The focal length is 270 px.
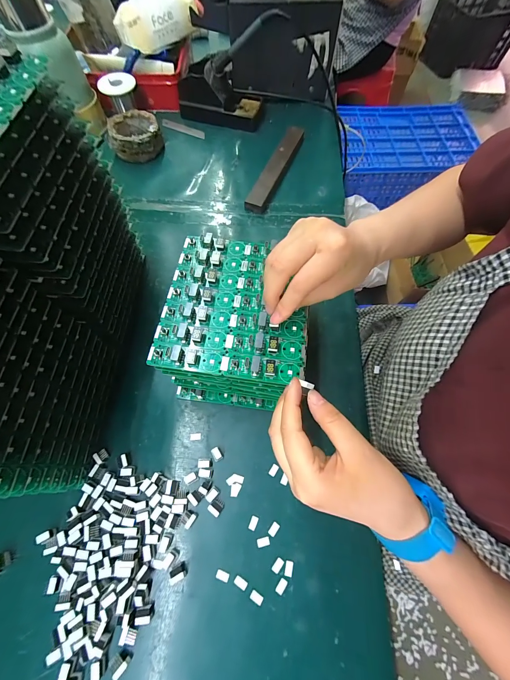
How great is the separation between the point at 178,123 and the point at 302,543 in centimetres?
69.2

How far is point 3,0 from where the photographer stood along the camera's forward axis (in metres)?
0.359

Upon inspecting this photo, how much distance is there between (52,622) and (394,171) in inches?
50.71

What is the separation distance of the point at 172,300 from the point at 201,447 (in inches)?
6.34

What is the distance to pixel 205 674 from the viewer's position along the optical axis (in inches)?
8.89

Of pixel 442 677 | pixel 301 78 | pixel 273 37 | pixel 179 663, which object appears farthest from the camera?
pixel 442 677

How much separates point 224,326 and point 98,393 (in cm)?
17.1

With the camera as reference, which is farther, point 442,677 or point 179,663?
point 442,677

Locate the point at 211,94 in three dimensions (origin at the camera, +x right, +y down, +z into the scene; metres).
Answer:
(-0.079, -0.441, 0.492)

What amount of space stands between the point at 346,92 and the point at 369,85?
0.098 meters

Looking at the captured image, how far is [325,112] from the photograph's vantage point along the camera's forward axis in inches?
20.92

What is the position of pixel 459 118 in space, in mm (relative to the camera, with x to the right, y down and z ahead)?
(776, -842, 1043)

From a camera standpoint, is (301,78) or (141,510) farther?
(301,78)

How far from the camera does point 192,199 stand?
0.450 meters

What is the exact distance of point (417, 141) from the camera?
1.017m

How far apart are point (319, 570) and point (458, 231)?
0.376 meters

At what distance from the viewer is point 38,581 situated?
0.248 m

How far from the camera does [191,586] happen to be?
0.825ft

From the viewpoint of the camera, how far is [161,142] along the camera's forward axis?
1.560 feet

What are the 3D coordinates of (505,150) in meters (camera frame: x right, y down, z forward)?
(0.223, -0.169, 0.244)

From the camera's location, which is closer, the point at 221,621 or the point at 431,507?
the point at 431,507

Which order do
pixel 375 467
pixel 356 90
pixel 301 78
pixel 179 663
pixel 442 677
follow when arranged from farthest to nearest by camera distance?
1. pixel 356 90
2. pixel 442 677
3. pixel 301 78
4. pixel 179 663
5. pixel 375 467

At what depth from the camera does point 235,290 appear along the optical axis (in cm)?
27.3
